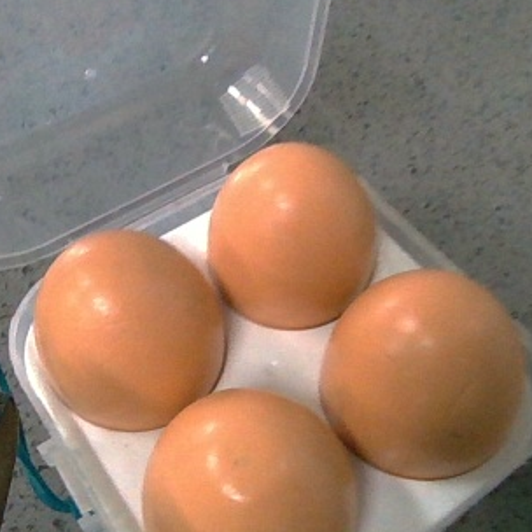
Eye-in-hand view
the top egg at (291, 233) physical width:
1.6 inches
